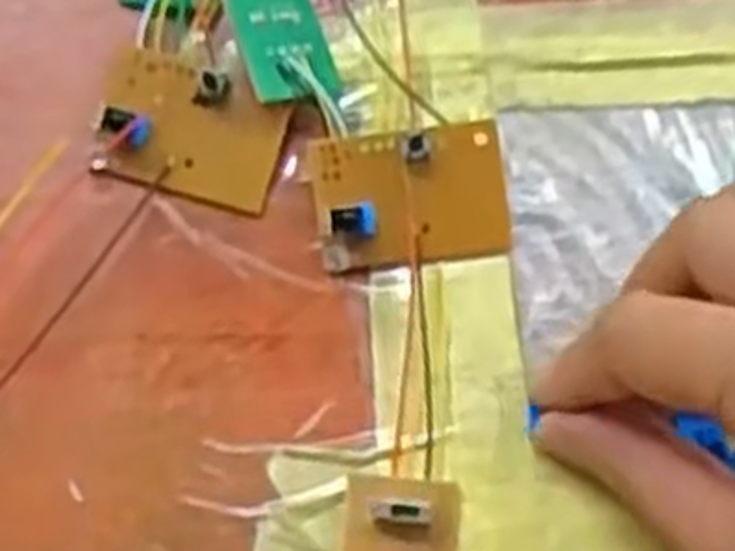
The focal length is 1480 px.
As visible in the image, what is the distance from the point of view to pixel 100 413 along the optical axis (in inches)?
13.08

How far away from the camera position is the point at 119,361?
1.103ft

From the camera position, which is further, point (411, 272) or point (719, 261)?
point (411, 272)

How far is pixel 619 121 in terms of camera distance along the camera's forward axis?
35.9 cm

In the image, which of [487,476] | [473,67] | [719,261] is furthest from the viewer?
[473,67]

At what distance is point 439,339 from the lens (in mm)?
338

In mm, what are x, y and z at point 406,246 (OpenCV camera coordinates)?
(9, -7, 343)

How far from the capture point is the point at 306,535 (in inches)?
12.79

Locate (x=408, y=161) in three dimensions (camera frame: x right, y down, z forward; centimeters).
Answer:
(0.9, -2.6, 34.4)

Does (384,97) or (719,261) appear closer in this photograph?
(719,261)

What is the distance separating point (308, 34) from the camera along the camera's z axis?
0.358 m

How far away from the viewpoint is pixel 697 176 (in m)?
0.354

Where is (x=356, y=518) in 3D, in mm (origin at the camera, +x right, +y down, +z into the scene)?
(-2, 53, 320)

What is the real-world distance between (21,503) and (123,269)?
0.194 ft

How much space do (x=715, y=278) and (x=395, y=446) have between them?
8.1 cm

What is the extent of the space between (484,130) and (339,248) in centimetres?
4.3

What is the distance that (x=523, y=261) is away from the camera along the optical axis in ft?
1.133

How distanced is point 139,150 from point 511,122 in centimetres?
8.9

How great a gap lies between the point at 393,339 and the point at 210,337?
42 millimetres

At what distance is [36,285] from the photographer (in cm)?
34.1

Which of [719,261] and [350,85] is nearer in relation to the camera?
[719,261]

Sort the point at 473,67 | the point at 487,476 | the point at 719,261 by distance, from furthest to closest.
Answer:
the point at 473,67 → the point at 487,476 → the point at 719,261
